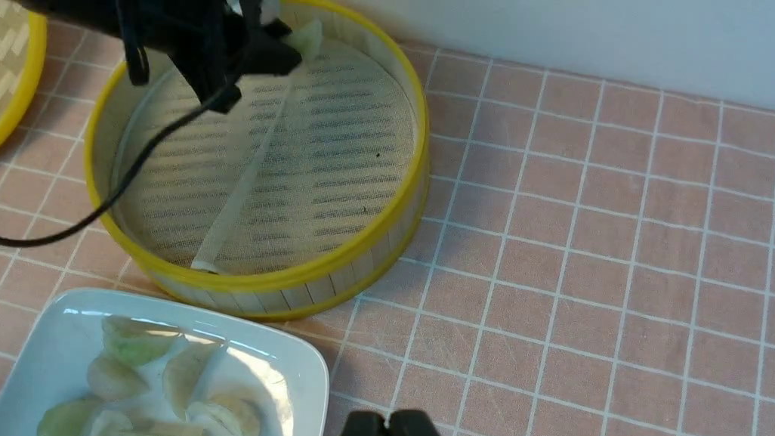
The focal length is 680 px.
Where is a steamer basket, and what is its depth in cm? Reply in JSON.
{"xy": [322, 229], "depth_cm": 52.4}
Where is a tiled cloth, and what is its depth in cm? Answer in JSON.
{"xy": [594, 320], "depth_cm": 51.2}
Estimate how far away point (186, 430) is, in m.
0.484
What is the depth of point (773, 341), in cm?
49.4
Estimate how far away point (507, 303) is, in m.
0.524
